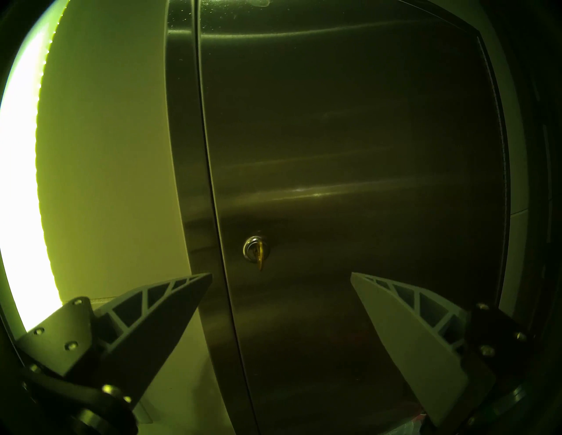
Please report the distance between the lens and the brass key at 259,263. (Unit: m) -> Approximately 0.171 meters
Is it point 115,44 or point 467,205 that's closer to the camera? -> Point 115,44
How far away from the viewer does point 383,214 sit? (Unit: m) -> Approximately 0.195 meters
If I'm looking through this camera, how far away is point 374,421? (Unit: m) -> Approximately 0.249 meters
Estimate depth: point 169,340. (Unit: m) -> Approximately 0.077 meters
